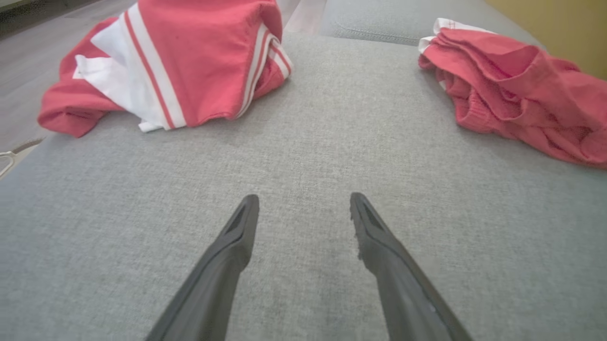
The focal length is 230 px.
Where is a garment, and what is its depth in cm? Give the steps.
Pixel: (517, 94)
Endpoints: (503, 136), (533, 45)
Size in pixels = √((533 − 503)² + (136 − 45)²) = 96 px
Real size ≈ 6.5 cm
Depth = focal length × real size / size in pixels = 230 × 6.5 / 96 = 15.6 cm
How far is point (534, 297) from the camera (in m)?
0.12
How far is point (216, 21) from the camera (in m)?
0.16
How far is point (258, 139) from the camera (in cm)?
17.9
